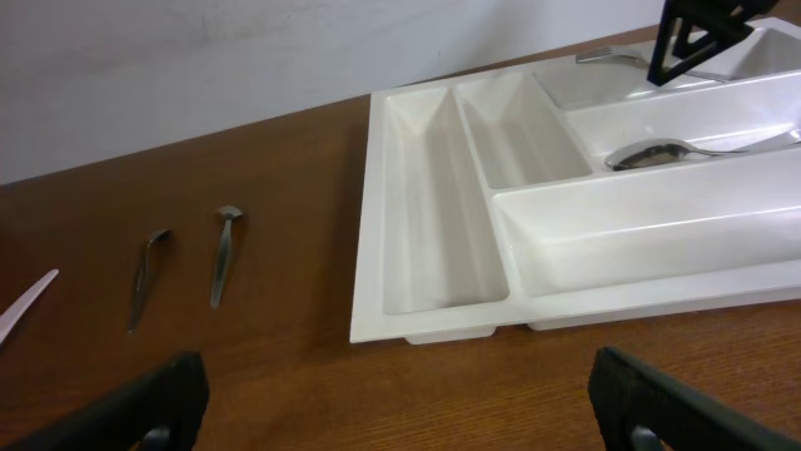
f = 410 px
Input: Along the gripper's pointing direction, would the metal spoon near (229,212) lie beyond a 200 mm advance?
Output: Yes
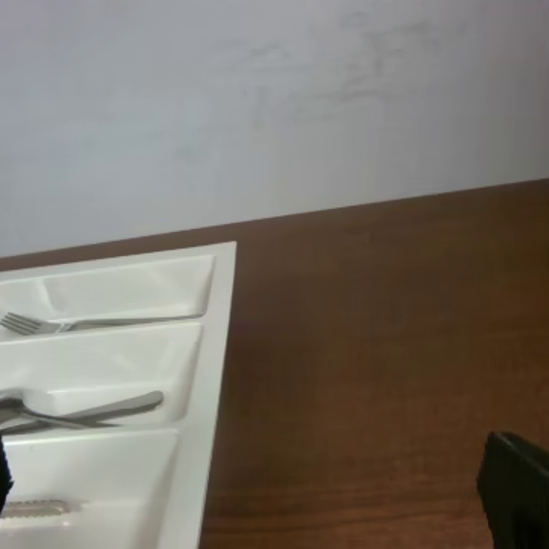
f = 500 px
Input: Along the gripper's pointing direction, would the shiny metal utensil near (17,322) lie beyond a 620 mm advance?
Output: No
